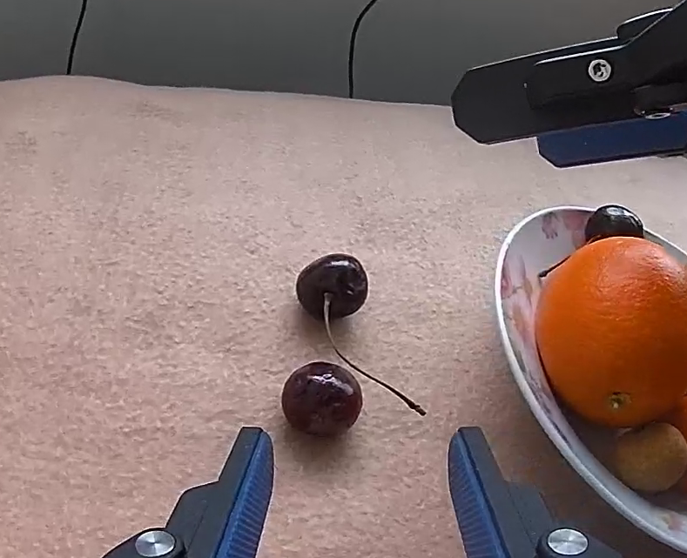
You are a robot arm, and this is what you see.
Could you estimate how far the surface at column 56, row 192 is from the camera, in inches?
8.1
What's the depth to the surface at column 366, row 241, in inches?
9.2
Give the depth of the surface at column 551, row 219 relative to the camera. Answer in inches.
9.1
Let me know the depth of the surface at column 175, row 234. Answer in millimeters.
206
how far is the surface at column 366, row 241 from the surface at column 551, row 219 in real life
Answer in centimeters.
8.6
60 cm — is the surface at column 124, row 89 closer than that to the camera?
yes
